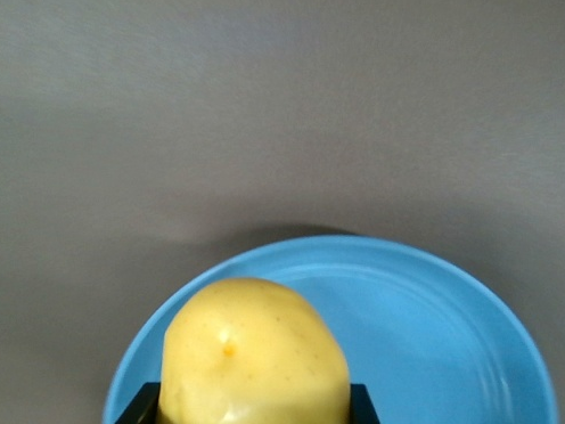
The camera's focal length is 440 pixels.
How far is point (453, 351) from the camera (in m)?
0.202
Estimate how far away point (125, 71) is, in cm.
18.5
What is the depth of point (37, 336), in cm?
20.8
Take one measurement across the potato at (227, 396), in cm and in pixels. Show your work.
True size: about 5.9 cm
Edges: (161, 395), (347, 400)
Apparent size = sqrt((347 - 161)^2 + (400 - 395)^2) = 186 px
